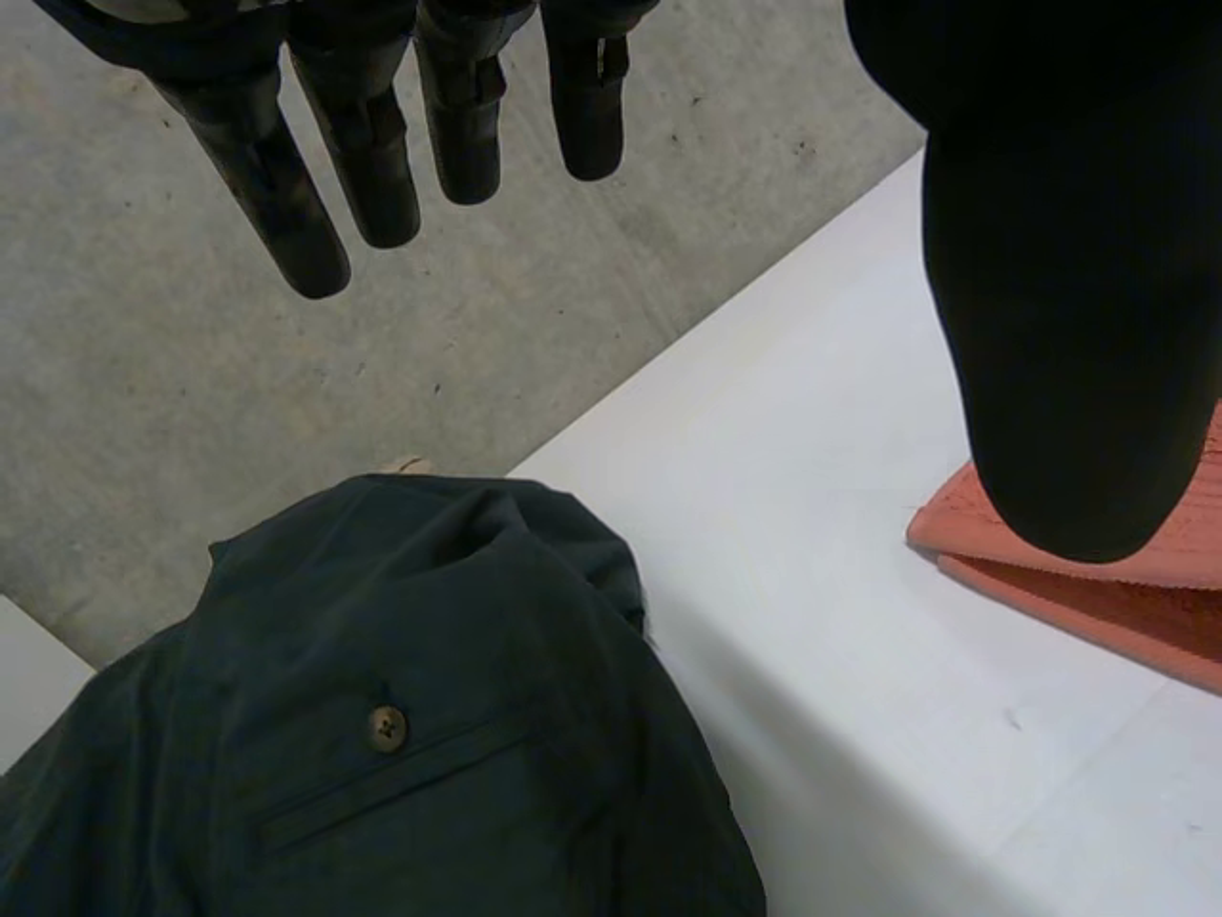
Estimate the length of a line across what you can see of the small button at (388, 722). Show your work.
True span ≈ 1.6 cm
Edges: (388, 705), (388, 753)
Span in pixels = 753 − 705 = 48 px
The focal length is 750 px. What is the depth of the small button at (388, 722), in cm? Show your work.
Distance from the camera = focal length × true span ÷ span in pixels = 750 × 1.6 ÷ 48 = 25.0 cm
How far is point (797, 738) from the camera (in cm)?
25.9
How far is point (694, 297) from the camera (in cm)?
71.9
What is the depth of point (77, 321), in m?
0.56
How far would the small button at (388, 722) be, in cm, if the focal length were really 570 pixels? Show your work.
Distance from the camera = focal length × true span ÷ span in pixels = 570 × 1.6 ÷ 48 = 19.0 cm
